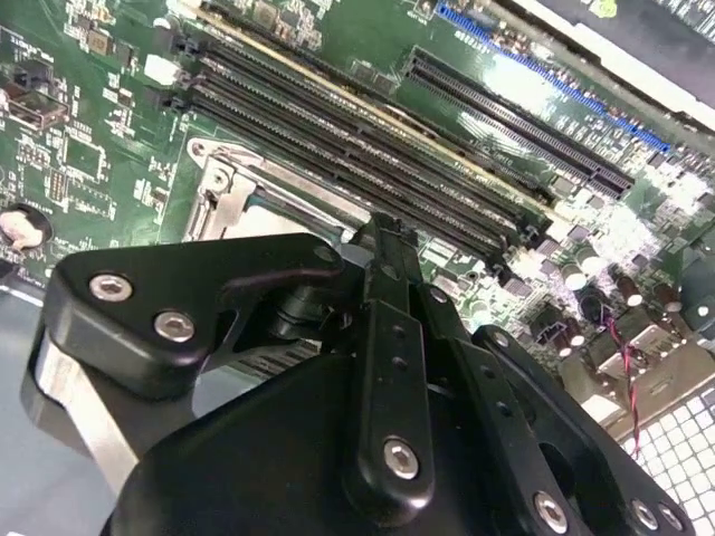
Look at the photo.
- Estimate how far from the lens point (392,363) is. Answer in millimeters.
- 81mm
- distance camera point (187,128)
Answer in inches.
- 6.8in
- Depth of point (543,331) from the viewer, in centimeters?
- 19.2cm
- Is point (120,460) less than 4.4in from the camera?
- yes
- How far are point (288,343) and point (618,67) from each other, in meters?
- 0.090m
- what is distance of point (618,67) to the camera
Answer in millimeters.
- 83mm
